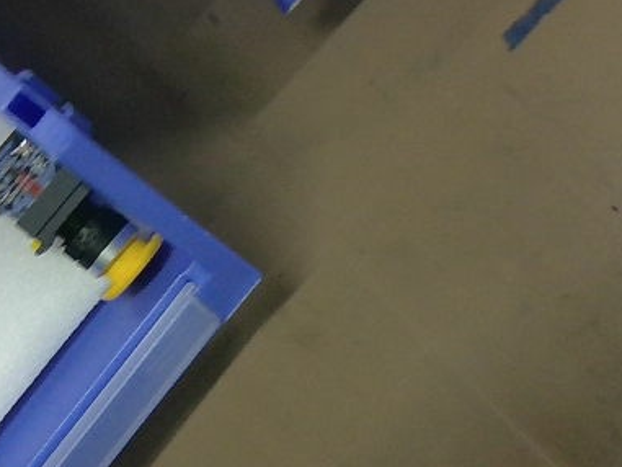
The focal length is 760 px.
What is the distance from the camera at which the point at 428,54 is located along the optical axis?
0.388m

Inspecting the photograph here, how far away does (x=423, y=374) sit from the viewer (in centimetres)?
41.2

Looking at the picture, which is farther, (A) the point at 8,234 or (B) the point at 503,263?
(B) the point at 503,263

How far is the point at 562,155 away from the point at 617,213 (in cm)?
4.6

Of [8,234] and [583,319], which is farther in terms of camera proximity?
[583,319]

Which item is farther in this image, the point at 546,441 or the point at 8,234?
the point at 546,441

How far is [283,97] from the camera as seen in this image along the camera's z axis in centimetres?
38.3

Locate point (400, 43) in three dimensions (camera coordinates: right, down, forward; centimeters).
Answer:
(4.5, -9.5, 38.5)

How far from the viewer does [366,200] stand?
0.399 m

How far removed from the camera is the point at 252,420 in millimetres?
396

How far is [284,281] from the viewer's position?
15.44 inches

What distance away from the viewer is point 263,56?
372 millimetres

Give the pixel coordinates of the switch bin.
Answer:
[121, 356]

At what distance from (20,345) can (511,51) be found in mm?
286

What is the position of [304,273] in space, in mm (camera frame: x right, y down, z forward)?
(-4, 21, 395)

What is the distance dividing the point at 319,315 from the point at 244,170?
0.086m

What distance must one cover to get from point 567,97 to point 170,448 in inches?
10.98

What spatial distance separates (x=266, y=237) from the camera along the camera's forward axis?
0.390 metres
